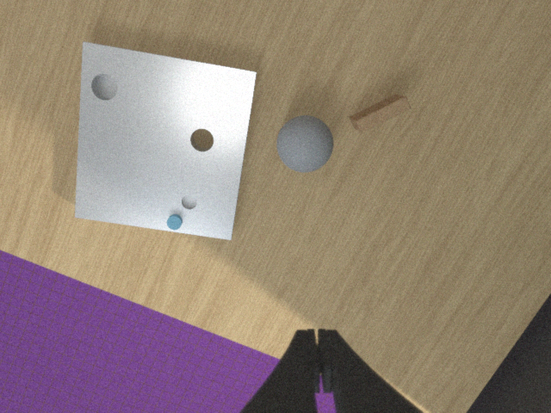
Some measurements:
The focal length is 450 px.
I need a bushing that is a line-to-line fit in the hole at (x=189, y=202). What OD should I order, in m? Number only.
0.016
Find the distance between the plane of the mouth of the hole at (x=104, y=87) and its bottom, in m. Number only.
0.017
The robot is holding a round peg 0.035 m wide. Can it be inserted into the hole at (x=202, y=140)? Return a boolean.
False
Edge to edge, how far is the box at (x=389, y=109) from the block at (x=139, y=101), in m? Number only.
0.102
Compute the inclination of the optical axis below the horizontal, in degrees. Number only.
73
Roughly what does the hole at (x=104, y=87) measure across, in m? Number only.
0.025
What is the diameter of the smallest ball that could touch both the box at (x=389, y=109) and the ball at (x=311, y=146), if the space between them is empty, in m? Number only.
0.026
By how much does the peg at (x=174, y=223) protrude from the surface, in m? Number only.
0.007
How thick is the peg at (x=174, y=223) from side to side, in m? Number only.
0.015
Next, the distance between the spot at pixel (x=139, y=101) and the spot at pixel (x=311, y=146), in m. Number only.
0.172
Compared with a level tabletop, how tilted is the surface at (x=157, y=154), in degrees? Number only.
0
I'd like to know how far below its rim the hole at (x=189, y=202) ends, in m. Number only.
0.007
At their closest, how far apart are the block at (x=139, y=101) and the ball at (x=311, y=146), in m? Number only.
0.030
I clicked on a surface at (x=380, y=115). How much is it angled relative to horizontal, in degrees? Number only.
1
